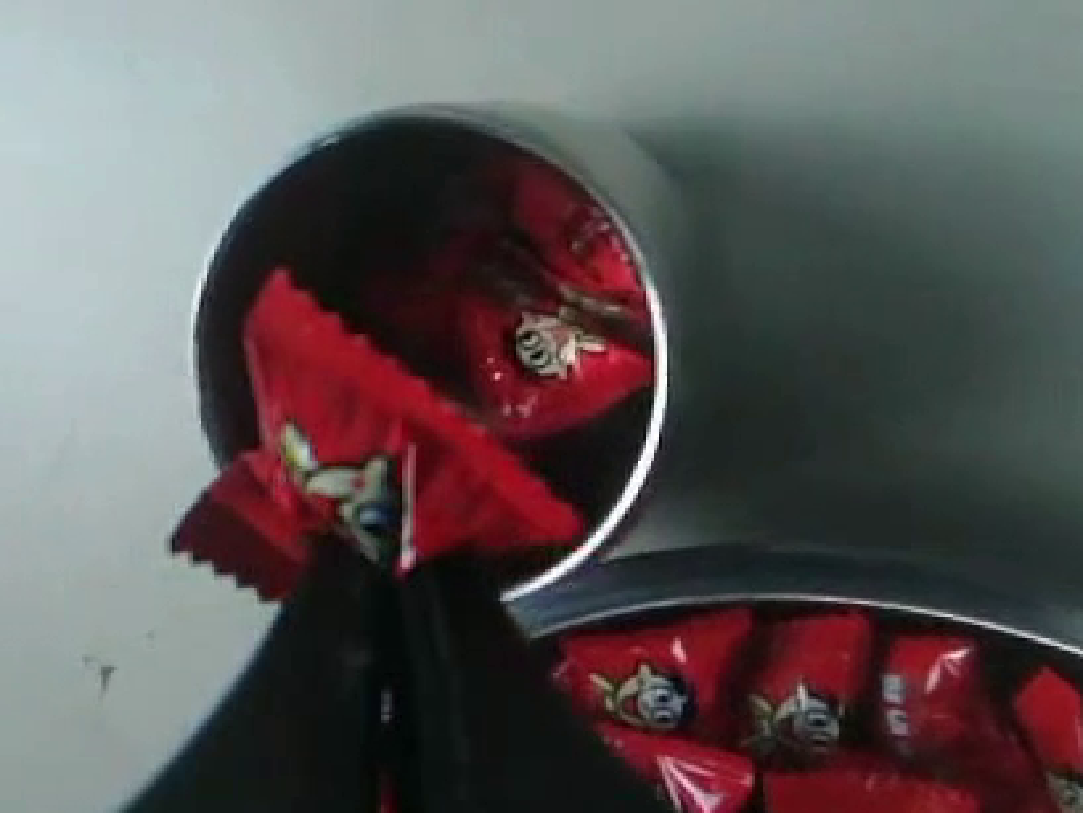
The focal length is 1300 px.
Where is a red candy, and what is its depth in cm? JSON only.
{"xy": [658, 679], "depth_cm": 21.1}
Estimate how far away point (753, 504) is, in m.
0.232
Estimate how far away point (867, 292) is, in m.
0.224
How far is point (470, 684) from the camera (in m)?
0.088
